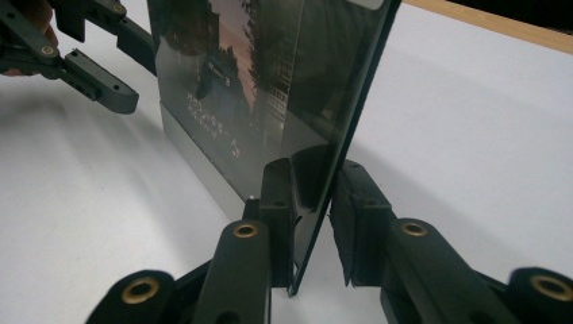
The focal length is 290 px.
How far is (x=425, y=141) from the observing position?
0.692 feet

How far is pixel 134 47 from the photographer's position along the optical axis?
0.212 meters

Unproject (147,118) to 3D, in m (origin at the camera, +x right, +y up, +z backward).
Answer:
(-0.114, 0.036, -0.241)

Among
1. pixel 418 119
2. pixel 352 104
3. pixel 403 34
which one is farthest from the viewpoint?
pixel 403 34

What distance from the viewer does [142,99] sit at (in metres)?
0.259

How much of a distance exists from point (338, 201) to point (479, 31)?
0.332 m

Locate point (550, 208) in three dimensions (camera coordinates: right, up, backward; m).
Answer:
(0.156, -0.028, -0.172)

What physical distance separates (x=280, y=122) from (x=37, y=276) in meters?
0.165

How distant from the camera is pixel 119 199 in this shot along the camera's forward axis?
0.188 m

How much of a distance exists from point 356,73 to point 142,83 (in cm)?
26.5

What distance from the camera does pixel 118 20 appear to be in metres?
0.201

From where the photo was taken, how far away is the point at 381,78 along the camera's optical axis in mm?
263

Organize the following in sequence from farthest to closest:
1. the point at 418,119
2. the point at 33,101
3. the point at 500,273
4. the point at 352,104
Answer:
1. the point at 33,101
2. the point at 418,119
3. the point at 500,273
4. the point at 352,104

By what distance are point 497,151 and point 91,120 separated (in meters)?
0.312

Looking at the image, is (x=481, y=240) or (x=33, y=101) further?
(x=33, y=101)

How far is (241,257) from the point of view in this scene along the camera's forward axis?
2.40 inches

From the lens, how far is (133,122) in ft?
0.782

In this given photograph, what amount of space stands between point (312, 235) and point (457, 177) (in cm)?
13.8

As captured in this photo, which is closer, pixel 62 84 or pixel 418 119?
pixel 418 119

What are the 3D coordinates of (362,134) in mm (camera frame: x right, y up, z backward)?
(57, 20, -218)

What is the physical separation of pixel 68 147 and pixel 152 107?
0.069m

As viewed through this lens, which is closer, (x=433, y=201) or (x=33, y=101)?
(x=433, y=201)

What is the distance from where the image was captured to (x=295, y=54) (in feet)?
0.255
